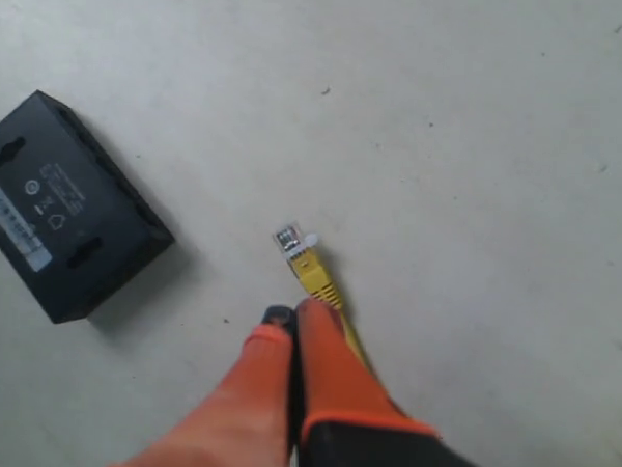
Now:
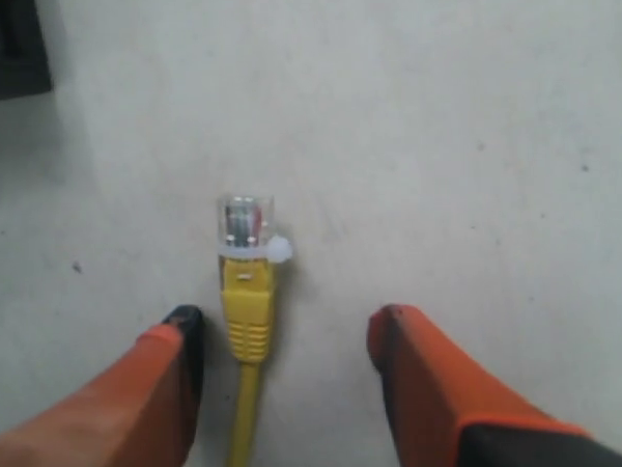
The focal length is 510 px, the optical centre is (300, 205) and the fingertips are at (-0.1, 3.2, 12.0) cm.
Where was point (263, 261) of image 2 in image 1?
[307, 249]
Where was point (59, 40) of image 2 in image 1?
[167, 216]
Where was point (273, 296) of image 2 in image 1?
[326, 270]
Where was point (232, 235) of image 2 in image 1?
[286, 245]
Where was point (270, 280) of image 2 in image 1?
[318, 259]
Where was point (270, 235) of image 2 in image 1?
[304, 235]
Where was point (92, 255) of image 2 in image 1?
[230, 310]
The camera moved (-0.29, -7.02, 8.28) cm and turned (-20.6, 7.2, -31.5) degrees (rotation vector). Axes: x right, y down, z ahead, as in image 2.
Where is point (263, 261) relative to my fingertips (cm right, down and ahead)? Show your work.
In image 1: (307, 249)
Lens distortion: small
Without the rotation = (307, 249) rotated by (20.6, -7.2, 31.5) degrees = (270, 50)
Parallax in y = 50 − 261 = -211 px
Pixels from centre = 50 − 205 = -155 px
Depth = (focal length × move down − pixels from centre × move ahead) / parallax = (510 × (-7.02) − (-155) × 8.28) / (-211) = (-3580.2 − (-1283.4)) / (-211) = -2296.8 / (-211) = 10.9 cm
Right of the camera = (x − centre x) × depth / focal length = (263 − 300) × 10.9 / 510 = -0.8 cm
Down from the camera = (y − centre y) × depth / focal length = (261 − 205) × 10.9 / 510 = 1.2 cm
Offset = (right, down, depth) − fingertips = (-0.8, 1.2, 10.9) − (-0.1, 3.2, 12.0) = (-0.7, -2.0, -1.1) cm
Between the fingers? no
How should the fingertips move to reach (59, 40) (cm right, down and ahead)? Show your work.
In image 1: (167, 216)
Lens distortion: small
Without the rotation = (167, 216) rotated by (20.6, -7.2, 31.5) degrees = (153, -71)
Parallax in y = -71 − 40 = -111 px
Pixels from centre = -71 − 205 = -276 px
Depth = (focal length × move down − pixels from centre × move ahead) / parallax = (510 × (-7.02) − (-276) × 8.28) / (-111) = (-3580.2 − (-2285.28)) / (-111) = -1294.92 / (-111) = 11.7 cm
Right of the camera = (x − centre x) × depth / focal length = (59 − 300) × 11.7 / 510 = -5.5 cm
Down from the camera = (y − centre y) × depth / focal length = (40 − 205) × 11.7 / 510 = -3.8 cm
Offset = (right, down, depth) − fingertips = (-5.5, -3.8, 11.7) − (-0.1, 3.2, 12.0) = (-5.4, -7.0, -0.3) cm
Between the fingers? no
